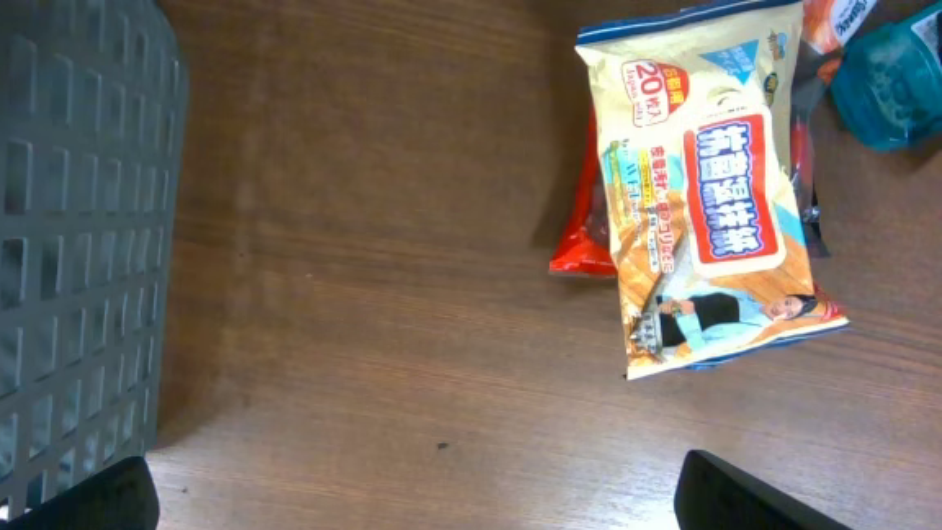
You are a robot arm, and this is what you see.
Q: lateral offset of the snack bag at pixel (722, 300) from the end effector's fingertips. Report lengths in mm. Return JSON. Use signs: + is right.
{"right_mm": 176}
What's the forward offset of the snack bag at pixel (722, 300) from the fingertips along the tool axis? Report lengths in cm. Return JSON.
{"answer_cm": 20.5}
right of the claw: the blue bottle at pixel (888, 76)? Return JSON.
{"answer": true}
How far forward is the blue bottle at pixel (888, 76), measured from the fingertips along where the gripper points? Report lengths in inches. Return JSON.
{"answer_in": 11.7}
